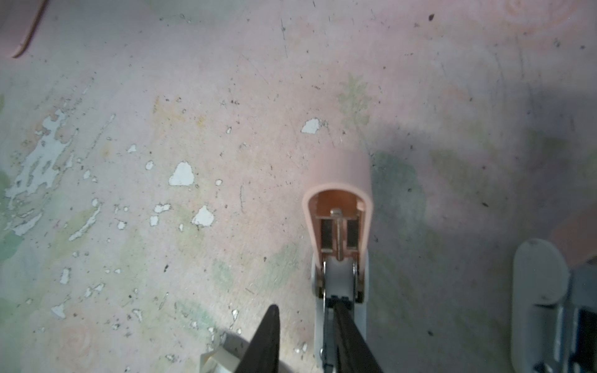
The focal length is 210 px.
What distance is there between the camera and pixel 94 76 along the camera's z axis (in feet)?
0.62

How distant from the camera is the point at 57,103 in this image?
0.638ft

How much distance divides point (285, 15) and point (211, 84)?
7.2 centimetres

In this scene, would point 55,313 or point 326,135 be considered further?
point 55,313

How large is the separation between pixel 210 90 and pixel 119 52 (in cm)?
10.5

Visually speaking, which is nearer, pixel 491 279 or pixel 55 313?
pixel 491 279

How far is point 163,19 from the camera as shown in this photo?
0.18 m

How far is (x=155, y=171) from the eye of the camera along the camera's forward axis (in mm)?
162

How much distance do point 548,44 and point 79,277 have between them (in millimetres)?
344

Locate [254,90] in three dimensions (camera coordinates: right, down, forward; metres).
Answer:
(-0.035, -0.070, 0.152)

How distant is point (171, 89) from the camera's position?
16.8cm

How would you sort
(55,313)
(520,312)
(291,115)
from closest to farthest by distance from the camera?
(520,312)
(291,115)
(55,313)

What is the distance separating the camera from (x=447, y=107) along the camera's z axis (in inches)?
4.83

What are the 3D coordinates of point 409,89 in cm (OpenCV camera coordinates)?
(6.5, -6.1, 12.9)

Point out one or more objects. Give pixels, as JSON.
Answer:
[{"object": "stapler", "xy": [339, 193]}]

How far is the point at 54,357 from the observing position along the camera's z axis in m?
0.16

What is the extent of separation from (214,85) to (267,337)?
161 mm

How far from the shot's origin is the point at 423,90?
12.7cm
